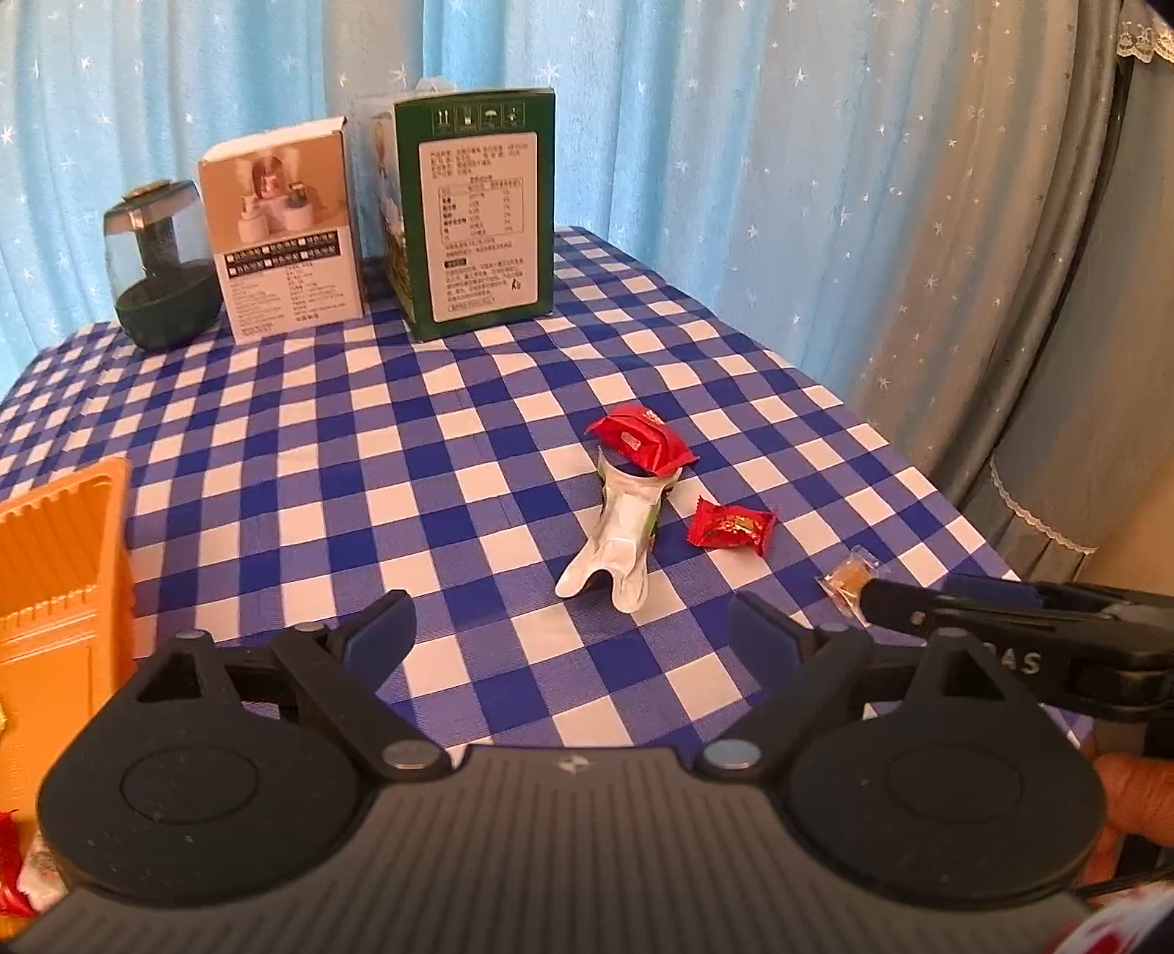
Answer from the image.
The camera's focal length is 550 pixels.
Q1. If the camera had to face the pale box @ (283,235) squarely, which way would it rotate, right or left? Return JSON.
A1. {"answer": "left"}

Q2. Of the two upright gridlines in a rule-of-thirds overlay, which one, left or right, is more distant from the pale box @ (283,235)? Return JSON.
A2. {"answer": "right"}

